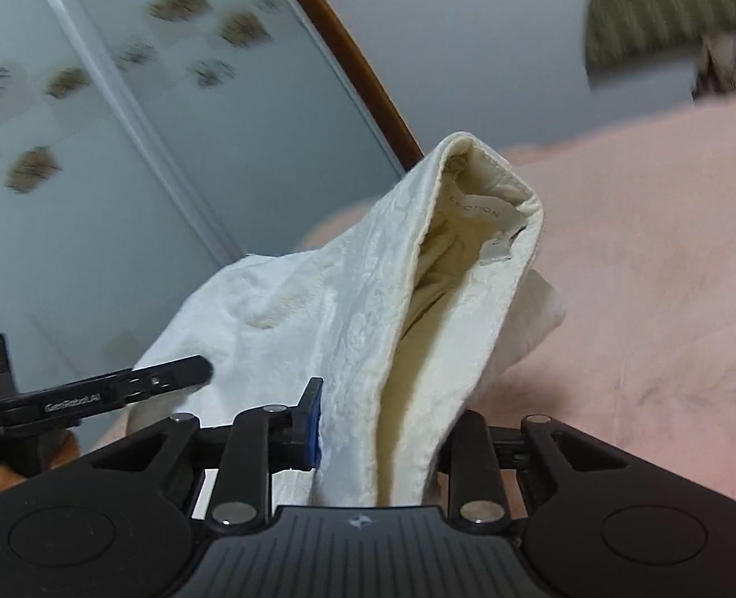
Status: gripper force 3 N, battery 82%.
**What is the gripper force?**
The gripper force is 3 N.

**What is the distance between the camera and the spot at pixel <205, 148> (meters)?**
About 1.047 m.

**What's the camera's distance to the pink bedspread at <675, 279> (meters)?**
0.237 m.

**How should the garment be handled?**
Grip the fabric gently and move it slowly so it doesn't snag or slip.

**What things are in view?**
White garment, pink bedding, grippers, frosted panels, patterned green fabric

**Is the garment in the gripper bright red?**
No, it's white or cream.

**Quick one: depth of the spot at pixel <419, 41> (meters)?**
1.412 m or so.

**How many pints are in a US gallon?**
8 pints

